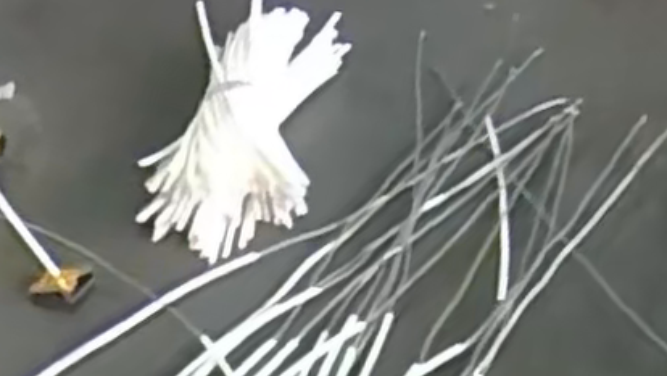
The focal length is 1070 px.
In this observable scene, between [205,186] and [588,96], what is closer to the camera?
[205,186]

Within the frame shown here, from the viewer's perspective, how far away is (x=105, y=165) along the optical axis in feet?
2.710

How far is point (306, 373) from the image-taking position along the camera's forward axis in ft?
1.990

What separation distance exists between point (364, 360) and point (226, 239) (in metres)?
0.174

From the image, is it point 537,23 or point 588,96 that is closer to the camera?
point 588,96

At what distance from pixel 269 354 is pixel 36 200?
0.925ft

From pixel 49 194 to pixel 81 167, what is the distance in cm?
3.1

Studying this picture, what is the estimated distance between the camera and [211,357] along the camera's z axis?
63.6 centimetres

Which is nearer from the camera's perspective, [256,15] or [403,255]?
[403,255]

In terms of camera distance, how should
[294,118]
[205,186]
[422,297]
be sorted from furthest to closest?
[294,118] > [205,186] > [422,297]

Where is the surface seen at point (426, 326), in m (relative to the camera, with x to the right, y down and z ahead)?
(0.056, 0.084, 0.653)

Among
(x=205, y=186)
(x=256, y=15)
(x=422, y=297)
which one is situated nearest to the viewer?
(x=422, y=297)

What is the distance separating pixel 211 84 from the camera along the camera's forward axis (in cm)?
84.3

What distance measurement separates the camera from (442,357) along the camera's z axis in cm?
63.2

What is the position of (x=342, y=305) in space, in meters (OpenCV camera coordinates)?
(0.006, 0.073, 0.675)

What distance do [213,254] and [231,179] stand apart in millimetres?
53

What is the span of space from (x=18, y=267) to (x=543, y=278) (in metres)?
0.342

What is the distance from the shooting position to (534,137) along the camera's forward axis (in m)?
0.831

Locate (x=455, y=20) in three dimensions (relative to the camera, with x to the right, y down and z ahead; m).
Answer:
(0.121, -0.167, 1.060)

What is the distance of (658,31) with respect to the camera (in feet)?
3.179

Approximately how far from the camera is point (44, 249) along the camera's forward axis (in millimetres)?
709

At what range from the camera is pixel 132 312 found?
2.227ft

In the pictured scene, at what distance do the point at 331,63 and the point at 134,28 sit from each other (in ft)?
0.878
